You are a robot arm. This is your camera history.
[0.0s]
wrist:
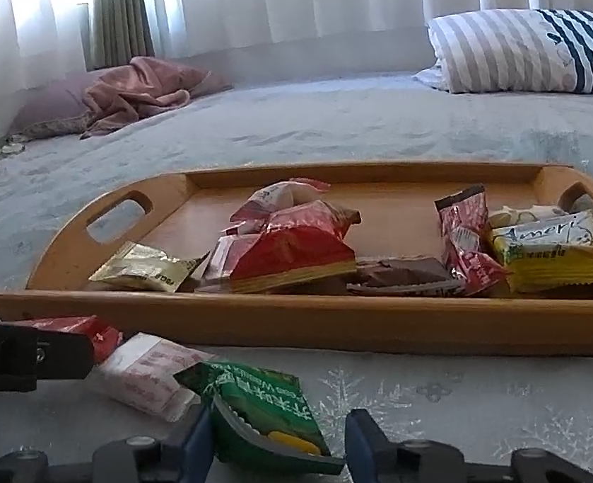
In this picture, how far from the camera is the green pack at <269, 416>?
139 millimetres.
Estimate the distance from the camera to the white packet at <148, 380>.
177 millimetres.
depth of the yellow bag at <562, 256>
232 millimetres.
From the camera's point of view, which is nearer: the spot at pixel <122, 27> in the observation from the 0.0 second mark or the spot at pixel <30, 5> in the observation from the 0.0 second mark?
The spot at pixel <30, 5> in the observation from the 0.0 second mark.
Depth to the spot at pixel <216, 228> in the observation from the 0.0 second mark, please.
382 millimetres.
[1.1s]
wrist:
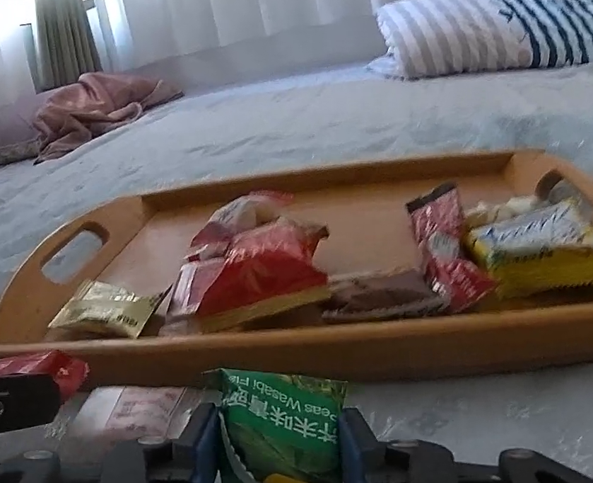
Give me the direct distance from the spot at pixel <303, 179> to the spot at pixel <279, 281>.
209 millimetres.
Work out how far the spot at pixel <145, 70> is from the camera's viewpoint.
1732 millimetres.
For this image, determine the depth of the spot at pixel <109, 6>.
1638 millimetres.
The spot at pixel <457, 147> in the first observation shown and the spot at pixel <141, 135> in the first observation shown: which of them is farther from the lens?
The spot at pixel <141, 135> in the first observation shown.
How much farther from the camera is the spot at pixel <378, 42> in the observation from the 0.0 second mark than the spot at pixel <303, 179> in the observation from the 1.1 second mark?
1181 millimetres.
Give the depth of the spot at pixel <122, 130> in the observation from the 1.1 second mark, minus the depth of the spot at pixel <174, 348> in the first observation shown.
934 millimetres.
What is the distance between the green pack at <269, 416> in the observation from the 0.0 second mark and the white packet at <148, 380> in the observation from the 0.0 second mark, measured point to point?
59 millimetres.
